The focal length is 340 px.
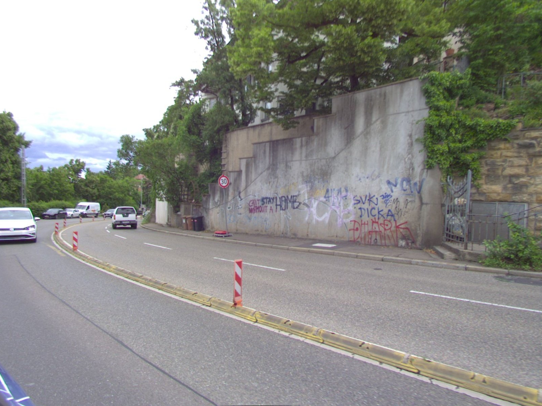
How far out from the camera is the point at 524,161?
9.82 meters

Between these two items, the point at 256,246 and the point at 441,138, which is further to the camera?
the point at 256,246

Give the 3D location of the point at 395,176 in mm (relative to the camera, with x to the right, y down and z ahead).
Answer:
(4066, -848, 11138)

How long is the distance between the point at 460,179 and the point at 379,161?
8.19ft

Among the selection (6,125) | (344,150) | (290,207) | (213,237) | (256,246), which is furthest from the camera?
(6,125)

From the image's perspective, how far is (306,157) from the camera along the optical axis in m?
14.1

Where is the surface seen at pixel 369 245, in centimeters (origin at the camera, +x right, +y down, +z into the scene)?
(342, 143, 1182)

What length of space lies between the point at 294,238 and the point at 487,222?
23.2ft

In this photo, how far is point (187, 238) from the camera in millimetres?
18339

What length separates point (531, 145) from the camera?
9744mm

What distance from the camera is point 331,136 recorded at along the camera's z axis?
13.1 metres

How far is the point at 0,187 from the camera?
132ft

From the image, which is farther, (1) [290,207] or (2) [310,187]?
(1) [290,207]

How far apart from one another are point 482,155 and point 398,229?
130 inches

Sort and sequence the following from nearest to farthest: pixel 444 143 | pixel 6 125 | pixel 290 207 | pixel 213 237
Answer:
pixel 444 143
pixel 290 207
pixel 213 237
pixel 6 125

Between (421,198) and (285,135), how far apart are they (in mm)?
8671

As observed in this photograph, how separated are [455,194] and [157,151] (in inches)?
678

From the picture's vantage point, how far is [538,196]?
9589 mm

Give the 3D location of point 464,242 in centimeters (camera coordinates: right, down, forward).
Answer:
(518, 104, 919)

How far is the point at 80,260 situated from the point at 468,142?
12.1 metres

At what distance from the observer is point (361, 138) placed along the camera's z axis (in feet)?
39.8

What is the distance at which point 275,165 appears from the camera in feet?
50.9

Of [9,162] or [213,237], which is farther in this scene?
[9,162]
